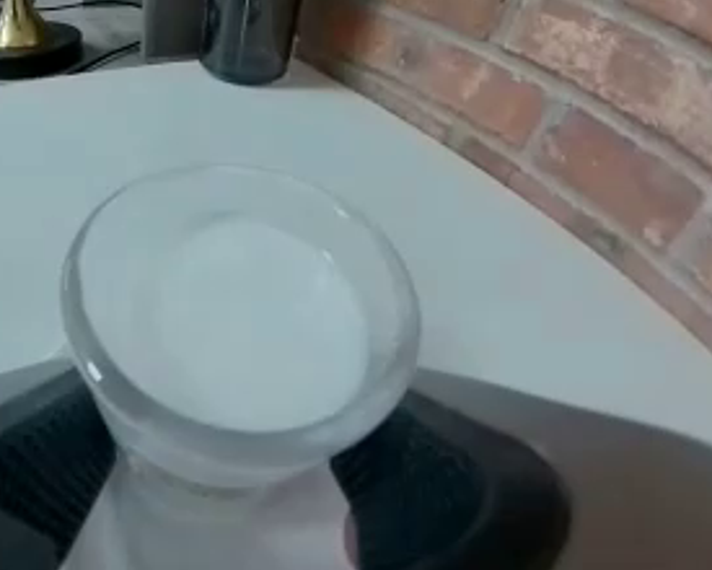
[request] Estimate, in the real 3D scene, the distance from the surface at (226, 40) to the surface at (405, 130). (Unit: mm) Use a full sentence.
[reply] A string stretched from the surface at (226, 40) to the surface at (405, 130) would measure 163 millimeters.
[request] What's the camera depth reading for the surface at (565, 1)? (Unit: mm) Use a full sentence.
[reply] The estimated depth of the surface at (565, 1) from the camera is 210 millimeters.
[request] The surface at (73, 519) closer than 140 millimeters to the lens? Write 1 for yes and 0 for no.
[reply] 1
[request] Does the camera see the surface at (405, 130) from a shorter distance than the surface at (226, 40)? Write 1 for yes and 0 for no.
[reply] 0
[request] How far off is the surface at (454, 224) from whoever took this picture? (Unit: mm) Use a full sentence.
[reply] The surface at (454, 224) has a depth from the camera of 242 millimeters.
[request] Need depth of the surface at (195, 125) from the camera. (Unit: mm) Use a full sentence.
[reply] Along the camera's viewing axis, the surface at (195, 125) is 226 millimeters out.
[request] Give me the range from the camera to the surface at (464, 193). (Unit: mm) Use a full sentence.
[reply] By my estimate, the surface at (464, 193) is 270 millimeters from the camera.
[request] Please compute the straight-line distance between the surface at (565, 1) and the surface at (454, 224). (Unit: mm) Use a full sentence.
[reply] The surface at (565, 1) and the surface at (454, 224) are 160 millimeters apart.
